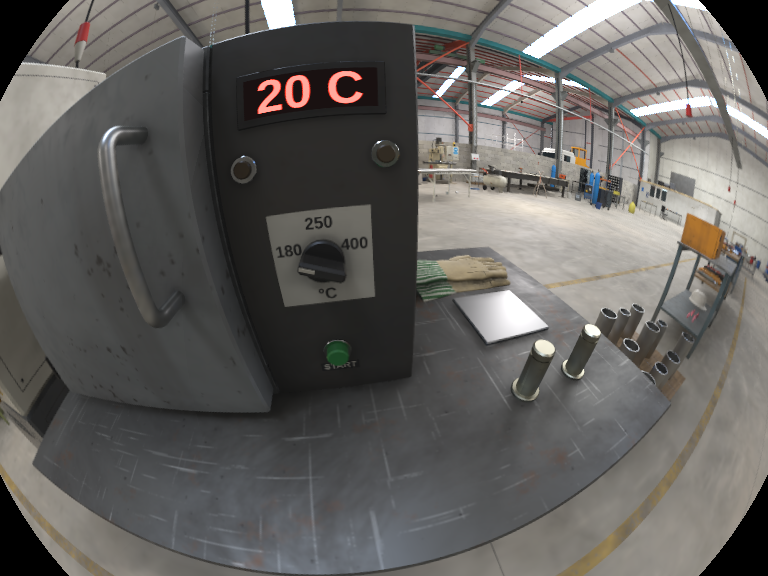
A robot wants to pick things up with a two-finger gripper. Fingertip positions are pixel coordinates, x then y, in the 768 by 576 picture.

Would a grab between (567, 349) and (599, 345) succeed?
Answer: Yes

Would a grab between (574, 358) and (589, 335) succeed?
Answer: Yes

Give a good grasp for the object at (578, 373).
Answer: [[570, 333], [598, 363]]

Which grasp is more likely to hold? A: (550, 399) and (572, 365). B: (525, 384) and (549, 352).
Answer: B

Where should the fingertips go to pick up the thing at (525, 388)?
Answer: [[516, 361], [554, 377]]

